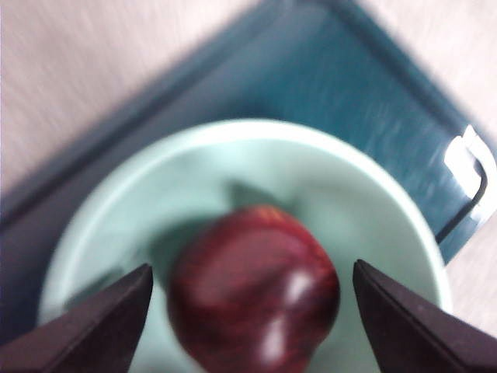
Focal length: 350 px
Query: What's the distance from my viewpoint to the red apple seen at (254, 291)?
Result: 0.107 m
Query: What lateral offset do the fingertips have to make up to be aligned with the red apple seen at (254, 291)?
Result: 0.001 m to the left
